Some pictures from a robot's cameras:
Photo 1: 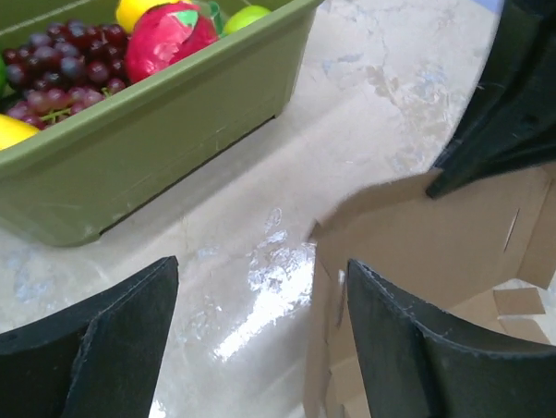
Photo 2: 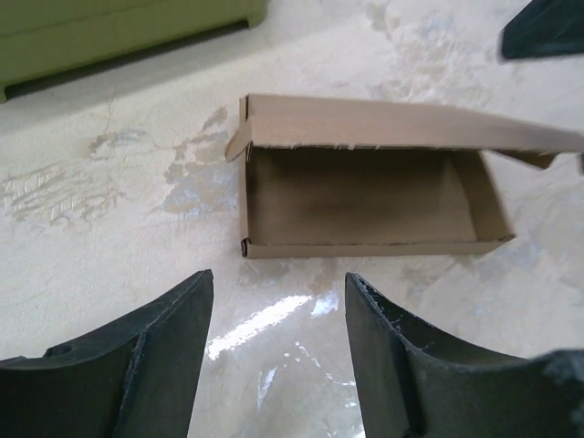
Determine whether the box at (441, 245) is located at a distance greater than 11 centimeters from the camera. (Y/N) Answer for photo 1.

Y

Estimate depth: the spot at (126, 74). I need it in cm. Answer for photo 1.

38

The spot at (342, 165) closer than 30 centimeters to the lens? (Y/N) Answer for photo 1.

N

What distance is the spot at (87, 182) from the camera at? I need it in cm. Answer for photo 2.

27

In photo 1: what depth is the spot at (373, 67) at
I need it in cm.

50

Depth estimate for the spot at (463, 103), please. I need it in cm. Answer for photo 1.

48

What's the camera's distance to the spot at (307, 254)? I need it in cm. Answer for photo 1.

36

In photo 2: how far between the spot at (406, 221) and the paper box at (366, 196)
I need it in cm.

4

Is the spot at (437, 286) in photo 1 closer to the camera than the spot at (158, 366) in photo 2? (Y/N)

N

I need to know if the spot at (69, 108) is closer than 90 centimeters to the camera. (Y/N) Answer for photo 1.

Y

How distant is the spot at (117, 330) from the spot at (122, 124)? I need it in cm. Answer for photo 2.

26

